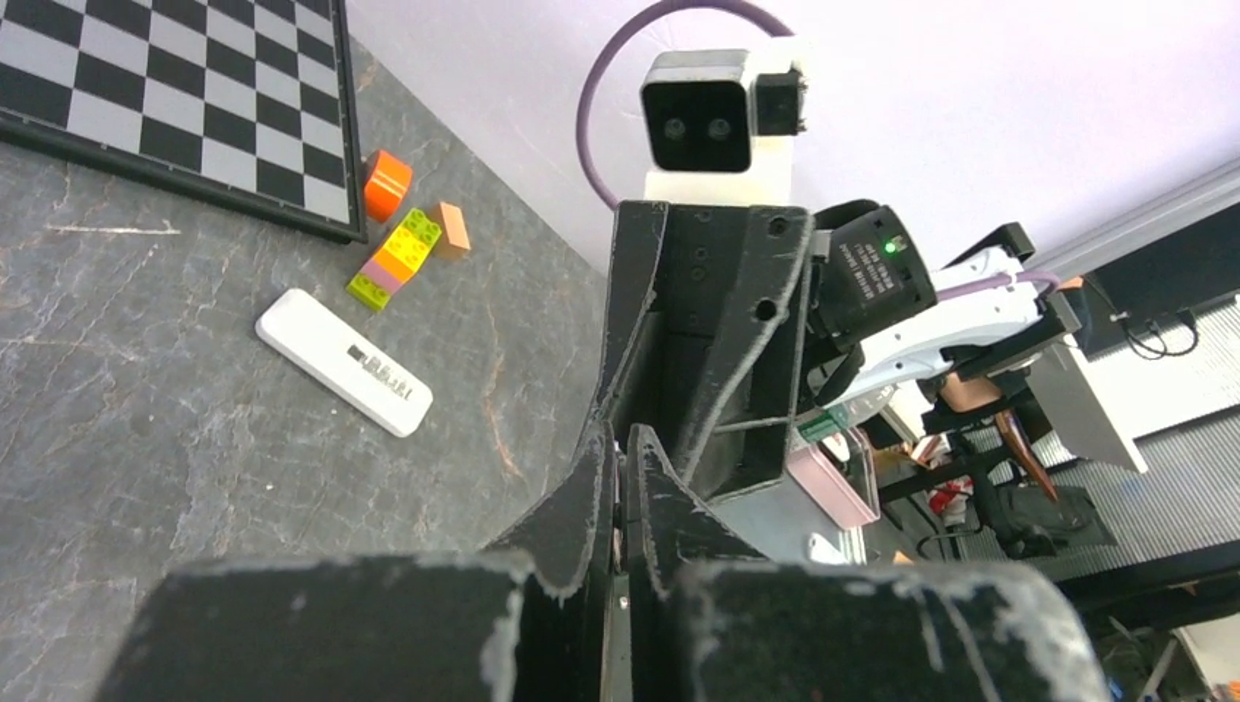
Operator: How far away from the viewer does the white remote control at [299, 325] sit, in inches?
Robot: It's about 17.3in away.
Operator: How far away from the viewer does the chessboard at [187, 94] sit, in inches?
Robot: It's about 17.8in away.
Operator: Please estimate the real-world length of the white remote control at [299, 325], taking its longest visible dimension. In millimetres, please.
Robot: 130mm.
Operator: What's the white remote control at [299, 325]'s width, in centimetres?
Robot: Best guess: 4.3cm.
